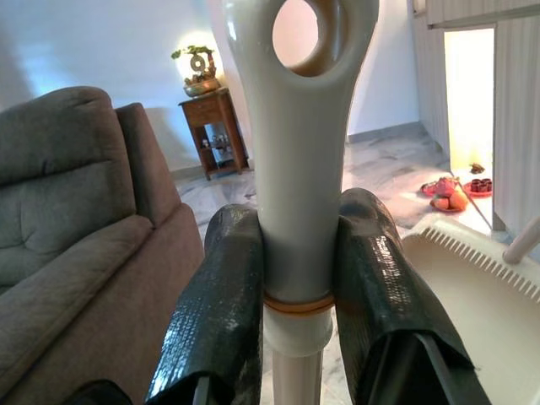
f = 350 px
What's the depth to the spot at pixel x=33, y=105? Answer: roughly 85.0 cm
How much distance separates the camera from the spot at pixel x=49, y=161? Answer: roughly 86.1 cm
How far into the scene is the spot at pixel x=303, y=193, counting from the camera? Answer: roughly 7.5 cm
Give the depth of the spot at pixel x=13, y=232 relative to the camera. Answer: roughly 91.7 cm
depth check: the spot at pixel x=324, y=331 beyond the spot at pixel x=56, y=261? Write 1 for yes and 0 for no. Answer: 0
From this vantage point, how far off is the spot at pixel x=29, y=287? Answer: roughly 78.0 cm
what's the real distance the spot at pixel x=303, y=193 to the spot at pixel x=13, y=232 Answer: roughly 109.9 cm
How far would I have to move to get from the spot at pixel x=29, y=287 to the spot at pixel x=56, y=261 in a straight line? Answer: roughly 7.7 cm
